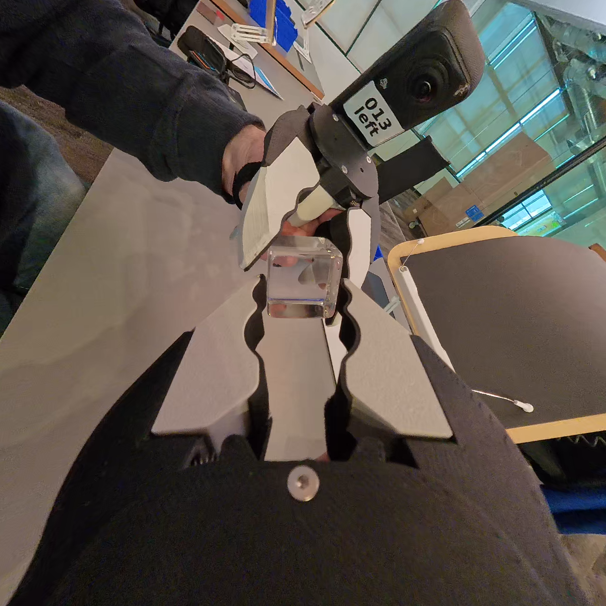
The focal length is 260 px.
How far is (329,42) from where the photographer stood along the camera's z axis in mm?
3930

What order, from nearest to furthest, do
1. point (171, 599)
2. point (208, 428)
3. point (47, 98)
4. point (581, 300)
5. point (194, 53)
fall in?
1. point (171, 599)
2. point (208, 428)
3. point (47, 98)
4. point (581, 300)
5. point (194, 53)

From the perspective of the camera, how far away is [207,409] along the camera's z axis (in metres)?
0.067

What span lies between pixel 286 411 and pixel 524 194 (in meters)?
1.936

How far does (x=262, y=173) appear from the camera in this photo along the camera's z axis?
136 mm

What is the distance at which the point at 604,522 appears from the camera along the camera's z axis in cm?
117.2

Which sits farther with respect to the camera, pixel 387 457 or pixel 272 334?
pixel 272 334

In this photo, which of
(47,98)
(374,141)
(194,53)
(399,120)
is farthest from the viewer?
(194,53)

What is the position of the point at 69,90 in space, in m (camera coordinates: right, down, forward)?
(-0.220, -0.199, 0.245)

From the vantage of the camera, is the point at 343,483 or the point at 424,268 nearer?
the point at 343,483

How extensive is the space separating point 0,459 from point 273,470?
28.0cm

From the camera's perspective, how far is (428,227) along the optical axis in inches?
152.96

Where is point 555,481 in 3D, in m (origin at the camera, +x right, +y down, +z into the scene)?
(1.274, 0.903, 1.307)

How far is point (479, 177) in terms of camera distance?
3.418 m

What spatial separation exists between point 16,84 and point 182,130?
167mm

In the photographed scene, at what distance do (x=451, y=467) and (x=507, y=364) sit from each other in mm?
384

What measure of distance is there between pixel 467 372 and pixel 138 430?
1.292 feet

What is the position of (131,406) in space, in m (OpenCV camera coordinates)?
(-0.045, 0.027, 0.067)

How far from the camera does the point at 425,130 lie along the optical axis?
187.39 inches

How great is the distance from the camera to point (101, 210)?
0.353m

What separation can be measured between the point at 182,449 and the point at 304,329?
0.420 m

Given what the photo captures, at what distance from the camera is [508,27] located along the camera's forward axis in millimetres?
3841

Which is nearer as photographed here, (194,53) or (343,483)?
(343,483)
